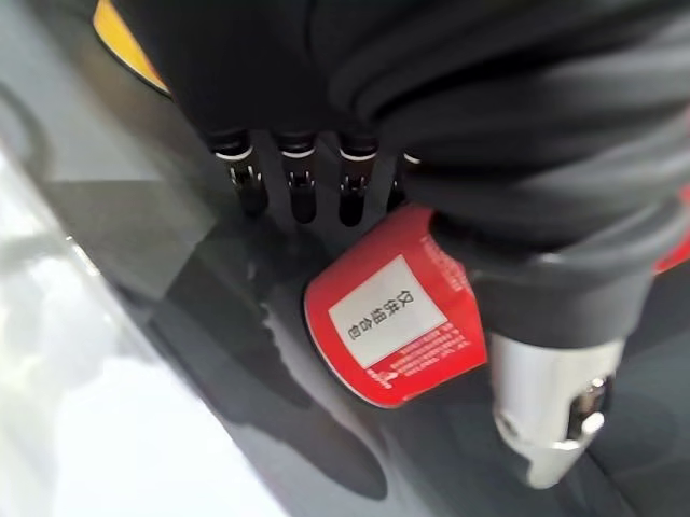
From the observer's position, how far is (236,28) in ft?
0.20

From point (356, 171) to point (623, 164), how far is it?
0.12 m

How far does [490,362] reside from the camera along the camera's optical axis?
0.08 meters

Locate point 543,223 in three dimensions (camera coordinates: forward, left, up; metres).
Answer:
(0.048, -0.028, 0.008)

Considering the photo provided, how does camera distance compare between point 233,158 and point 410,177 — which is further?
point 233,158

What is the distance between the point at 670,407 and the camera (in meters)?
0.24

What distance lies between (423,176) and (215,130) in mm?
64

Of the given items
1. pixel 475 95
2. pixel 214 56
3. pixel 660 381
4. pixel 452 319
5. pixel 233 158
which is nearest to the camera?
pixel 475 95

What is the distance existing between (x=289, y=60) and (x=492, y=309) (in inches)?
2.46

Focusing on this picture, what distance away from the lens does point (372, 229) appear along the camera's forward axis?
121mm

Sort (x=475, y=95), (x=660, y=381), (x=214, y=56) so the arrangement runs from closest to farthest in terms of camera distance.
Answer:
1. (x=475, y=95)
2. (x=214, y=56)
3. (x=660, y=381)

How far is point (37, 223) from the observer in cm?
8.0

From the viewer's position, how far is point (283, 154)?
15.1cm

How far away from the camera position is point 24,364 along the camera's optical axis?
2.52 inches

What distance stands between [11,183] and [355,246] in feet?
0.32

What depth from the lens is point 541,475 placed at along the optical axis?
0.09 metres

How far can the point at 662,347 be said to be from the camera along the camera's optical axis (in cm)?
23.2

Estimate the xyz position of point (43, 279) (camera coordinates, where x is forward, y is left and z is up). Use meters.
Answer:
(0.074, 0.069, 0.000)

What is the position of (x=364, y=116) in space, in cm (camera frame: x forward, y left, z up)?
(6.4, -0.2, 3.1)

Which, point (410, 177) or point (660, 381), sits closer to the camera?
point (410, 177)

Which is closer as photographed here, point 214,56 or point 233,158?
point 214,56

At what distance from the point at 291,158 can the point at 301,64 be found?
0.09m

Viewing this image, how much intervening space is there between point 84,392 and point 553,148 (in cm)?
9.5
